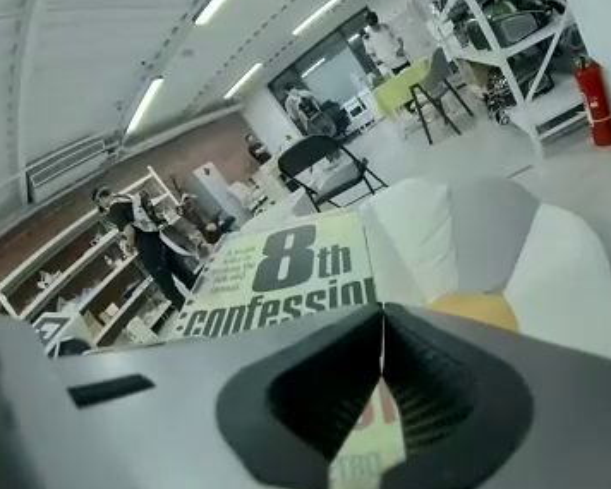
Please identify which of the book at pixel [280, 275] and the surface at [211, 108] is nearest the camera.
The book at pixel [280, 275] is the nearer one.
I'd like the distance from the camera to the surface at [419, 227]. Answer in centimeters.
It's roughly 74.5 centimeters from the lens.
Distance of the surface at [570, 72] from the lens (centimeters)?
95.1 centimeters, roughly.
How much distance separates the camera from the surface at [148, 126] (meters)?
Approximately 5.077 meters.
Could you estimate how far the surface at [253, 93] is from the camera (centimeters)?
Roughly 500.3 centimeters.
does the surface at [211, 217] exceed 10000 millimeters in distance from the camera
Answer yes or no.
No.
